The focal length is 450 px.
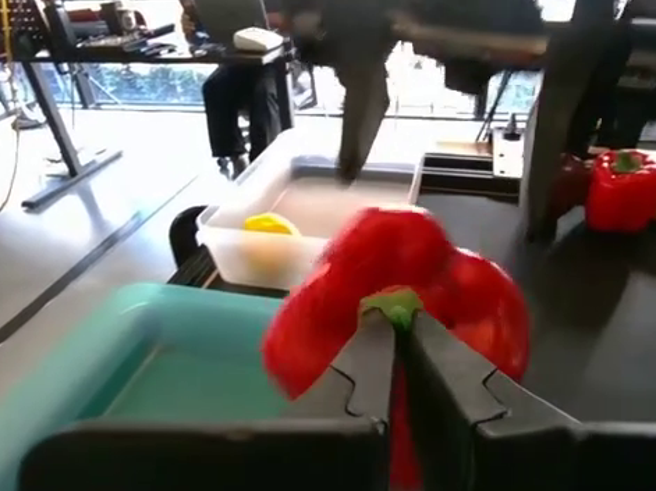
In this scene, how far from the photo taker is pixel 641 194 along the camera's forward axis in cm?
41.7

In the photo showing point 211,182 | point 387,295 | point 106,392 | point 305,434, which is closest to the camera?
point 305,434

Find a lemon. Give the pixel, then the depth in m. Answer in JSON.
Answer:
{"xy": [270, 224], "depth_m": 0.433}

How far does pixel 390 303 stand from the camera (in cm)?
10.1

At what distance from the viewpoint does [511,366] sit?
0.372ft

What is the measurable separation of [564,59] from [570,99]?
0.02 metres

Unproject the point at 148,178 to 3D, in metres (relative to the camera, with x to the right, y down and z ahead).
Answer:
(-1.034, -0.386, 2.692)

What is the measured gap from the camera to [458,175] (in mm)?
559

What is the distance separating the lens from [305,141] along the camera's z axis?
0.60m

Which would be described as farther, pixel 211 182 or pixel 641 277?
pixel 211 182

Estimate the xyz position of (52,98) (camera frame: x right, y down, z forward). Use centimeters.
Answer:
(-149.7, -80.4, 256.5)

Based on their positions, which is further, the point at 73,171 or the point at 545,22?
the point at 73,171

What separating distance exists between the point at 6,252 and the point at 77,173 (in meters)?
0.79

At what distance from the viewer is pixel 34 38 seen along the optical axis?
1.88m

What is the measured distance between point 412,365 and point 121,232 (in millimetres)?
2373

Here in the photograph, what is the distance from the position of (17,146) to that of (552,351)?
12.145 ft

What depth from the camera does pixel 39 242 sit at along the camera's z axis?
7.183ft

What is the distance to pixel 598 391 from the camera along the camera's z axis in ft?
0.98
